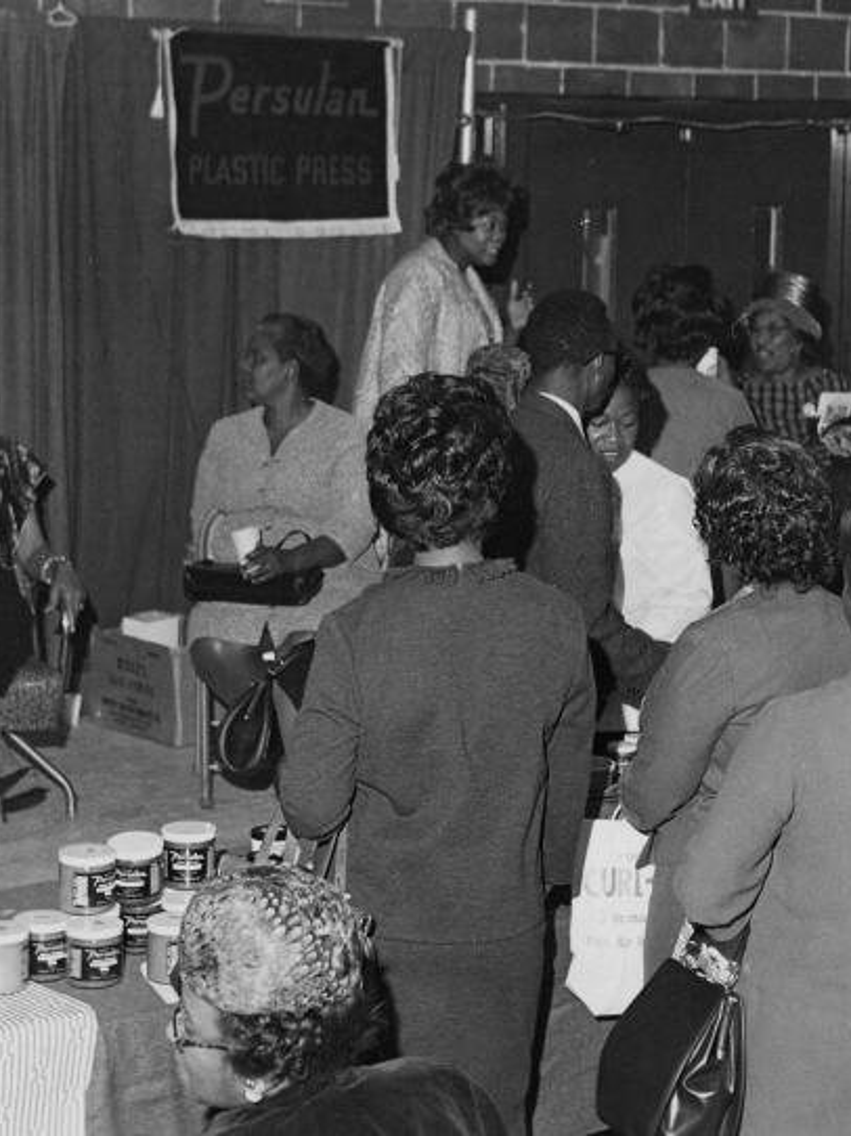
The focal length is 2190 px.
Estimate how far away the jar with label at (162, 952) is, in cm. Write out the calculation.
Endpoints: (164, 910), (156, 984)
Actual span: about 11.7 cm
Span in pixels = sqrt((164 - 156)^2 + (984 - 910)^2) = 74 px
Depth = focal length * actual span / span in pixels = 2190 * 11.7 / 74 = 346.3 cm
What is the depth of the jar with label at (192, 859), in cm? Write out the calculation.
Endpoints: (188, 819), (188, 890)
Actual span: about 12.0 cm
Span in pixels = 890 - 819 = 71 px
Depth = focal length * actual span / span in pixels = 2190 * 12.0 / 71 = 370.1 cm
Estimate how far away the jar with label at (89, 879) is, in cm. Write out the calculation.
Endpoints: (85, 842), (85, 914)
Actual span: about 11.8 cm
Span in pixels = 914 - 842 = 72 px
Depth = focal length * actual span / span in pixels = 2190 * 11.8 / 72 = 358.9 cm
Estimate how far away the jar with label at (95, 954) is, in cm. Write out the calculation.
Endpoints: (95, 914), (95, 987)
Actual span: about 11.5 cm
Span in pixels = 987 - 914 = 73 px
Depth = focal length * actual span / span in pixels = 2190 * 11.5 / 73 = 345.0 cm
